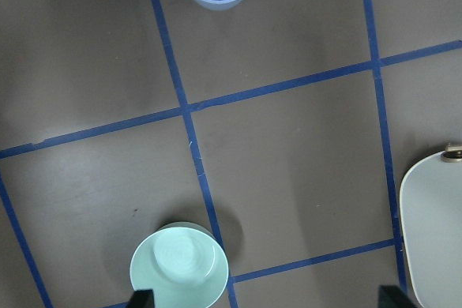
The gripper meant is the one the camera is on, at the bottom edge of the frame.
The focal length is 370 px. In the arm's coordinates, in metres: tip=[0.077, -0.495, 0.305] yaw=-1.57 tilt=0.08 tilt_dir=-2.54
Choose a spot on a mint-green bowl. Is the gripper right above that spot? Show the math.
Mint-green bowl: pixel (180, 262)
Where the gripper would land: (236, 167)
Gap right in the picture ≈ -0.077 m
Gap up in the picture ≈ -0.126 m
Picture right, in the arm's axes = (cos(yaw), sin(yaw)) = (cos(-1.57), sin(-1.57)) = (0.001, -1.000)
Picture up, in the arm's axes = (-sin(yaw), cos(yaw)) = (1.000, 0.001)
Move = gap right × picture right + gap up × picture up = -0.077 × (0.001, -1.000) + (-0.126) × (1.000, 0.001) = (-0.126, 0.077) m
Goal = tip + move = (0.077, -0.495) + (-0.126, 0.077) = (-0.049, -0.418) m
Length of the move = √((-0.126)² + 0.077²) = 0.148 m
Lined up (within 0.02 m)? 0.148 ≥ 0.02, so no
